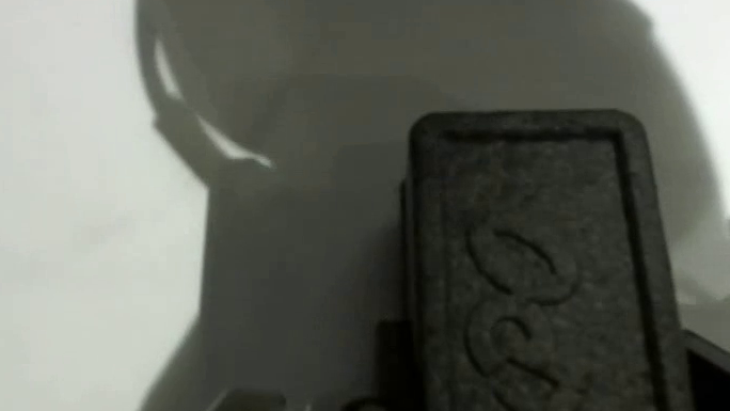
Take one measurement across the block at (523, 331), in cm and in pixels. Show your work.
Real size: about 4.9 cm
Endpoints: (415, 351), (676, 304)
Apparent size = sqrt((676 - 415)^2 + (351 - 304)^2) = 265 px
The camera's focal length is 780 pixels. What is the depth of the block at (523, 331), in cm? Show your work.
Depth = focal length * real size / apparent size = 780 * 4.9 / 265 = 14.4 cm
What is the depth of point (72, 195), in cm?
21.1
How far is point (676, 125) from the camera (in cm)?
20.1
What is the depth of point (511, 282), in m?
0.144
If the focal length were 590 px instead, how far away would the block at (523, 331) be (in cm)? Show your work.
Depth = focal length * real size / apparent size = 590 * 4.9 / 265 = 10.9 cm
